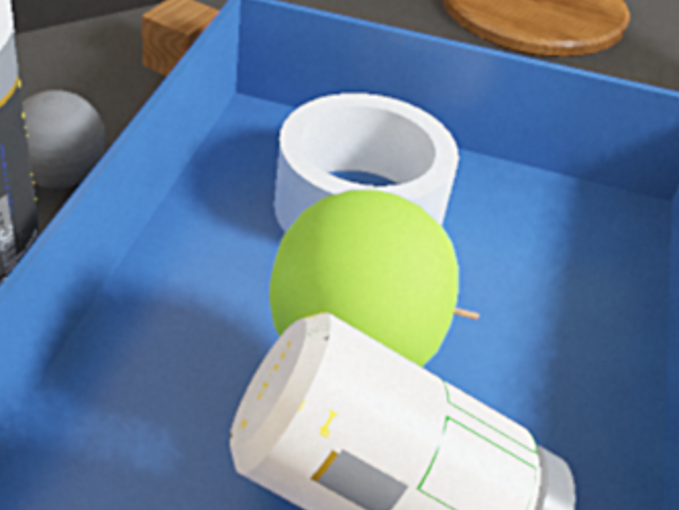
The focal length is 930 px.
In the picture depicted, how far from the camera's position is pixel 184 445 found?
1.387 ft

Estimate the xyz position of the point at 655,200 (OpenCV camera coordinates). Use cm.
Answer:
(19.6, -3.4, 59.9)

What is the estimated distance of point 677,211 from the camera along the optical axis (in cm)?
57.5

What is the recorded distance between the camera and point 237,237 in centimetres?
52.9

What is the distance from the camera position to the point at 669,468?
440 mm

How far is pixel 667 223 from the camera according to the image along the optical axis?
1.917 ft

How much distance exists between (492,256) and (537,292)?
3.4 cm

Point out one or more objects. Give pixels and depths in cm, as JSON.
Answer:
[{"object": "ball", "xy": [62, 137], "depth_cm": 50.7}, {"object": "jar", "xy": [402, 462], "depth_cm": 30.9}, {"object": "block", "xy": [172, 31], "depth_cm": 61.9}]

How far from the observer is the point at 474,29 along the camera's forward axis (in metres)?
0.728

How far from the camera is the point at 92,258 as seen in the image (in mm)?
462

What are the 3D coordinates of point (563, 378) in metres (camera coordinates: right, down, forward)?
(0.112, 0.062, 0.482)

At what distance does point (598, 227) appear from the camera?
57.3 centimetres
